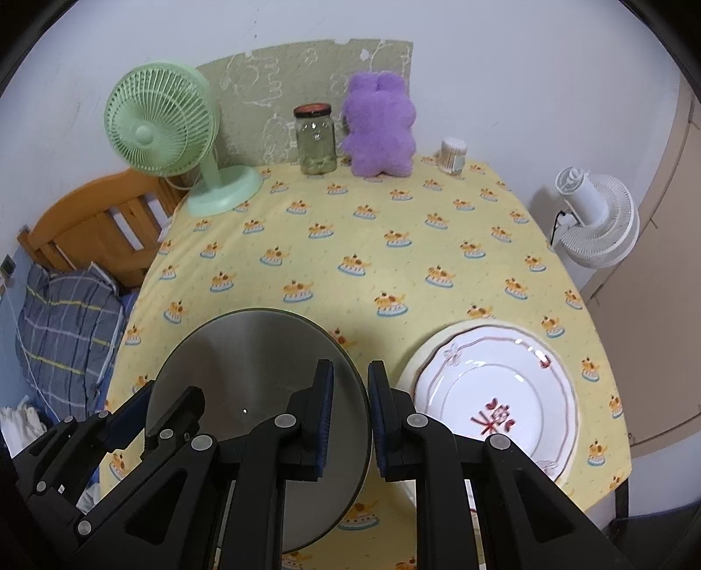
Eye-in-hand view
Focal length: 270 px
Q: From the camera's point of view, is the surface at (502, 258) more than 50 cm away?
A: no
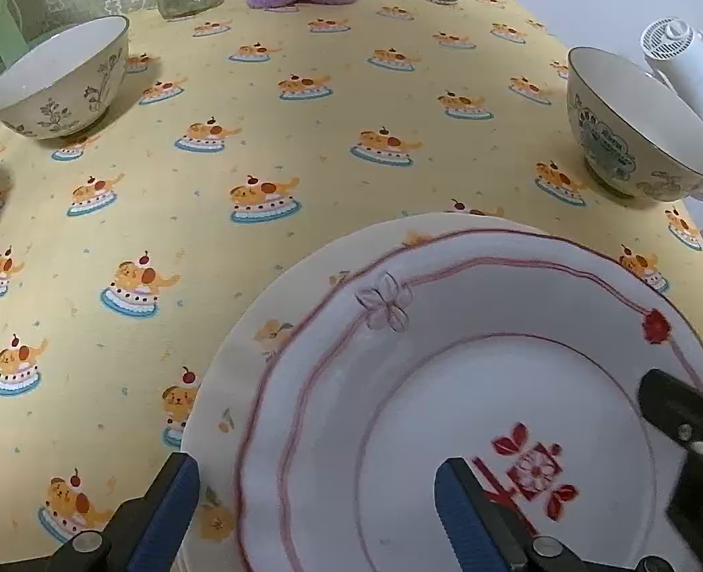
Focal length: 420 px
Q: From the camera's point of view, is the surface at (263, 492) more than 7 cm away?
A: yes
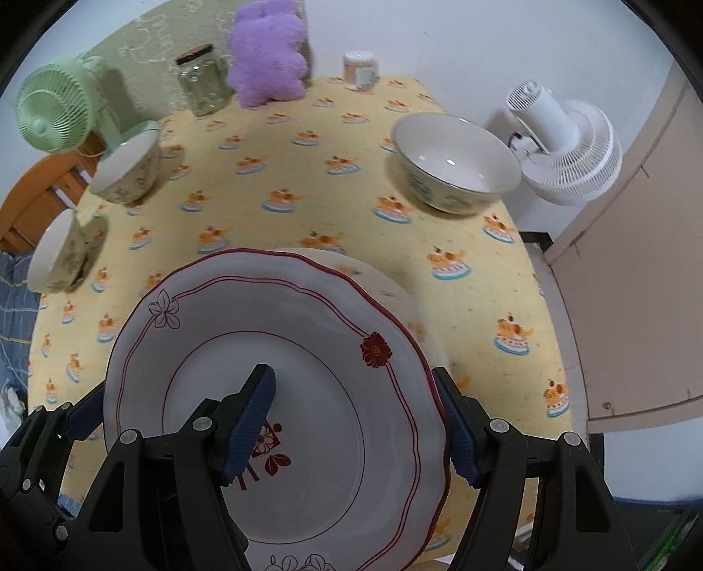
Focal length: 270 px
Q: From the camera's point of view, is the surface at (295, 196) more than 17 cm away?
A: yes
